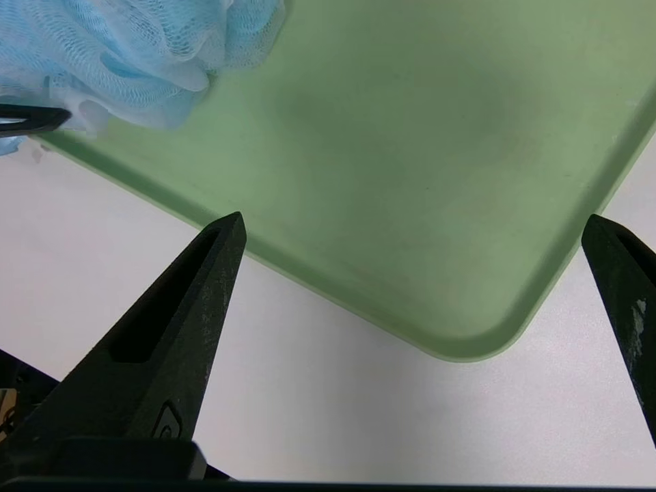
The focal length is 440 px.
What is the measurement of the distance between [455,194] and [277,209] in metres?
0.093

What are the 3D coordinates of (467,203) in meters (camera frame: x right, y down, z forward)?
(0.069, -0.021, 0.215)

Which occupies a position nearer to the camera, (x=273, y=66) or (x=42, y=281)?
(x=273, y=66)

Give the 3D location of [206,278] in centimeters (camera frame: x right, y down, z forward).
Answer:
(-2.5, 0.7, 9.5)

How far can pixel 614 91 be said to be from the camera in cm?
19.0

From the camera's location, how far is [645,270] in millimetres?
87

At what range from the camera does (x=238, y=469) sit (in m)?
0.281

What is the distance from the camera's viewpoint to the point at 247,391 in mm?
268

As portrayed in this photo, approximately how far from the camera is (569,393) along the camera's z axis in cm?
22.3

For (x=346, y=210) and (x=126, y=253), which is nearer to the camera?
(x=346, y=210)

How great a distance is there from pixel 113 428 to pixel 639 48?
236 mm

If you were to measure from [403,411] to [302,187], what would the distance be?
137 mm

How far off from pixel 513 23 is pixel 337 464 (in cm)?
25.5

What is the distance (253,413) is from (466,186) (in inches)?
7.12

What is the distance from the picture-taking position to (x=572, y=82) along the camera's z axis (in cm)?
19.3

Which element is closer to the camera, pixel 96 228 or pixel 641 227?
pixel 641 227

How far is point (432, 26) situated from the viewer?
20.4 centimetres

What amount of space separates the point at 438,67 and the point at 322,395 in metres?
0.187

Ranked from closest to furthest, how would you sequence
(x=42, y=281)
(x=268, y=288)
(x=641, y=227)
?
(x=641, y=227)
(x=268, y=288)
(x=42, y=281)

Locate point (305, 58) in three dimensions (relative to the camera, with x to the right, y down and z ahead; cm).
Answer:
(-1.1, -9.2, 22.0)

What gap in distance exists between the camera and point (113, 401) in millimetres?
68

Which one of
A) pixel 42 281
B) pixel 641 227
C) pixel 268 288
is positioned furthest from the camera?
pixel 42 281

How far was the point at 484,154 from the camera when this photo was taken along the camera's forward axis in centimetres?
20.9
